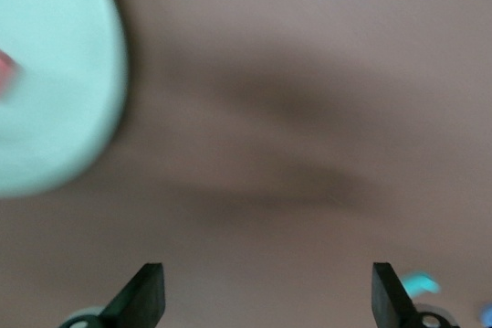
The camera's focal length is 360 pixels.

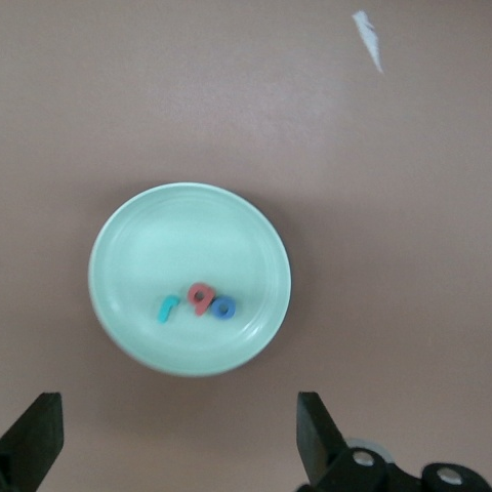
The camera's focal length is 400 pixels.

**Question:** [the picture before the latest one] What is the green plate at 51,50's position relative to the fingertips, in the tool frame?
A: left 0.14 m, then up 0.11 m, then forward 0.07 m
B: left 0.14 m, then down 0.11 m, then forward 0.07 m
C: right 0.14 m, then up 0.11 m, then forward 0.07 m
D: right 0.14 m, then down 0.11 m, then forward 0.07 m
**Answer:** A

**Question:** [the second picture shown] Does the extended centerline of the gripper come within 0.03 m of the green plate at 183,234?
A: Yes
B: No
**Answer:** B

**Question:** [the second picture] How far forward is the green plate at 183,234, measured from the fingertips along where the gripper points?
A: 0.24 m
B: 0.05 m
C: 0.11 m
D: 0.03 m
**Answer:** A

